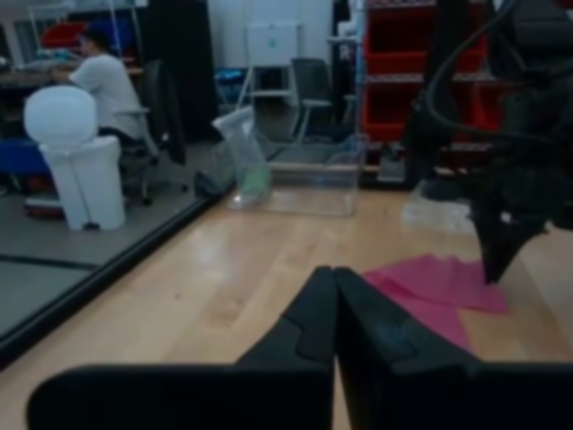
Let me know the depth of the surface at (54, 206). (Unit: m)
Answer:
2.75m
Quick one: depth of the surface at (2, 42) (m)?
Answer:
4.87m
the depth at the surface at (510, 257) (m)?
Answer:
0.40m
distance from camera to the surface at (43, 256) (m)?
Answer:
2.27m
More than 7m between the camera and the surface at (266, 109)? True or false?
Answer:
False
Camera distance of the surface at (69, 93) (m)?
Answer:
2.24m
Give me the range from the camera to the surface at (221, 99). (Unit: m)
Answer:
4.99m
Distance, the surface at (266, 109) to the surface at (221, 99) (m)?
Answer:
0.59m
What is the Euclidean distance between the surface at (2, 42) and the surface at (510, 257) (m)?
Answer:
6.22m
